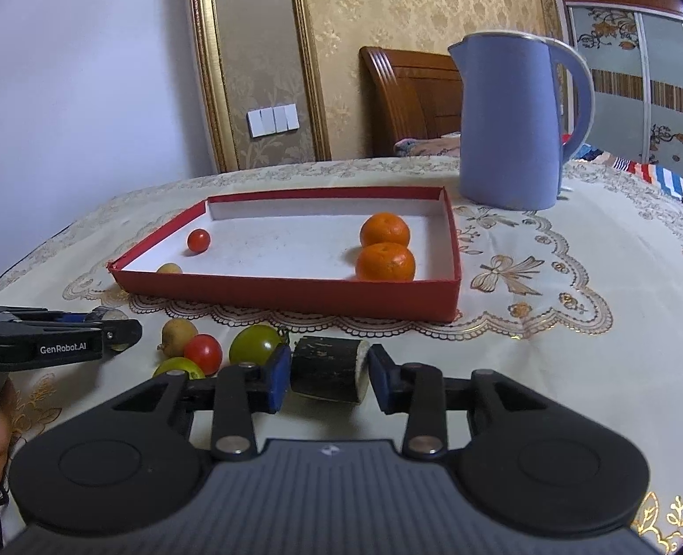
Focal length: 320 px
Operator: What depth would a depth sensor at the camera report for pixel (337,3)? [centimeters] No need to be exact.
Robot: 95 centimeters
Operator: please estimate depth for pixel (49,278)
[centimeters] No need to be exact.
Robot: 36 centimeters
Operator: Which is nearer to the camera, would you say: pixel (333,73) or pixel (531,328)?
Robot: pixel (531,328)
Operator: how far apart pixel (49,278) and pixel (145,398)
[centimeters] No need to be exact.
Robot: 49 centimeters
